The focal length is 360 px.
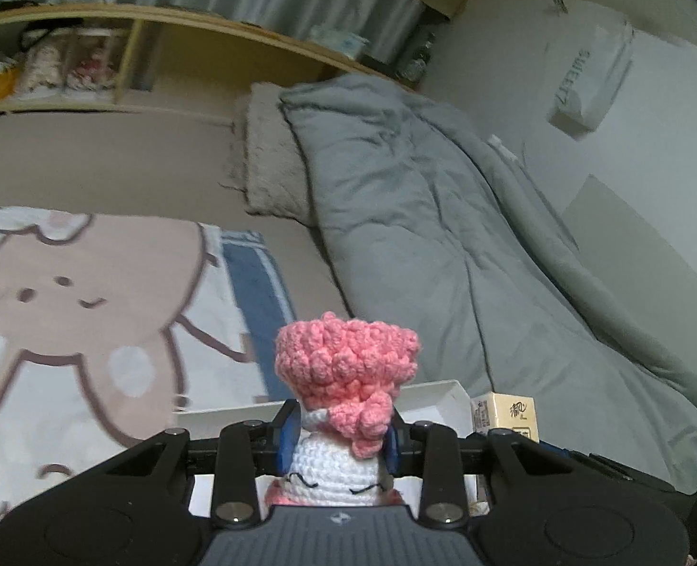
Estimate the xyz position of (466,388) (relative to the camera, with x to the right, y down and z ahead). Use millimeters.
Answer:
(145, 126, 404)

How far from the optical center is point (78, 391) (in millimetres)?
243

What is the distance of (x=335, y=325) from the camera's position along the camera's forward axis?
124 mm

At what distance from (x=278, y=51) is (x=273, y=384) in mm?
1143

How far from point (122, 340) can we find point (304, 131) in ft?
1.72

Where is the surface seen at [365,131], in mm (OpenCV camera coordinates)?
(35, -305, 667)

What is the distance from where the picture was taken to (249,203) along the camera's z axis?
0.65 meters

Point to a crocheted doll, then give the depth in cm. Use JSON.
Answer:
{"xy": [345, 364], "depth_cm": 11.6}

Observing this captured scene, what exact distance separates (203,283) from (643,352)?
73.4 cm

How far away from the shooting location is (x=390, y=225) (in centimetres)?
57.3

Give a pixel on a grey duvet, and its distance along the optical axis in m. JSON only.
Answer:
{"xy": [436, 225], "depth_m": 0.603}

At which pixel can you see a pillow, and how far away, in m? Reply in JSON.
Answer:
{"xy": [263, 168], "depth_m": 0.671}

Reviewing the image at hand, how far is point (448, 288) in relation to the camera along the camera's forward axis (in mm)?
492

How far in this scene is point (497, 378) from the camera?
1.289ft

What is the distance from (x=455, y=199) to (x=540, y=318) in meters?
0.28

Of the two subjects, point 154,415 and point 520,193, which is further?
point 520,193

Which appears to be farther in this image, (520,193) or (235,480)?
(520,193)

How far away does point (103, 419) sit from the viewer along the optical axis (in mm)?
240

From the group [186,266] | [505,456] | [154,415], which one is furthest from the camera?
[186,266]

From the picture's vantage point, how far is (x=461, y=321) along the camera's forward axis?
452 mm

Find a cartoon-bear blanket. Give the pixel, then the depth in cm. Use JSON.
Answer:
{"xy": [78, 321], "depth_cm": 29.6}
